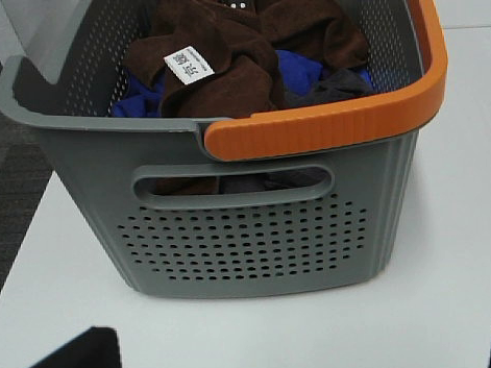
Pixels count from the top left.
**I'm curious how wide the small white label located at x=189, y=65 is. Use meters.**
0.028

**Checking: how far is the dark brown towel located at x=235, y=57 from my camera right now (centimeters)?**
43.7

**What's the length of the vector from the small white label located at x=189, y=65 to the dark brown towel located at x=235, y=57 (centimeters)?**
4.3

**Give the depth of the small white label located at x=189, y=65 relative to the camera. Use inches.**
16.3

